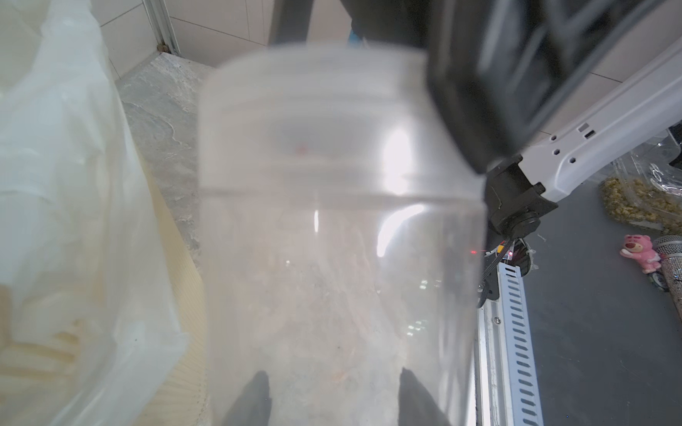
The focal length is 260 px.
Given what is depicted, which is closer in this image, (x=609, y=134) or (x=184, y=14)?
(x=609, y=134)

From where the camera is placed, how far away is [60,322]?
0.227 ft

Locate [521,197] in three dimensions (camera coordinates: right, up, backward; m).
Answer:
(0.232, 0.017, -0.342)

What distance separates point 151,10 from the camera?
1.997 ft

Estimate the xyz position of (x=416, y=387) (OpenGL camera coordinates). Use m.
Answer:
(0.018, -0.040, -0.061)

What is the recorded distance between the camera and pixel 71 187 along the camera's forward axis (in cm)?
7.0

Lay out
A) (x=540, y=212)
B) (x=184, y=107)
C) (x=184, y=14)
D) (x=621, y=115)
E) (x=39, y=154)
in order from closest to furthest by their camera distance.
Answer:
(x=39, y=154) < (x=621, y=115) < (x=540, y=212) < (x=184, y=107) < (x=184, y=14)

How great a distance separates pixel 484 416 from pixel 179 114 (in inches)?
27.01

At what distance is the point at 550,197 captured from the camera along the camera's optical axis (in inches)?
12.91

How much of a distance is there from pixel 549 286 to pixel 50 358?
0.578 metres

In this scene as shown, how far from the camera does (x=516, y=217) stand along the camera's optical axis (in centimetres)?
35.8

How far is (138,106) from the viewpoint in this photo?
1.672 feet

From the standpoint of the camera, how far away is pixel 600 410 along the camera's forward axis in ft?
1.128

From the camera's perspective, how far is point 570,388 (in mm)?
353

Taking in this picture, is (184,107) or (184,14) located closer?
(184,107)

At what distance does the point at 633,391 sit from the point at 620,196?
1.243ft

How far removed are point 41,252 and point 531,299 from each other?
540 millimetres

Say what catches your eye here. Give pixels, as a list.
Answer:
- clear jar (335,248)
- cloudy white lid (315,108)
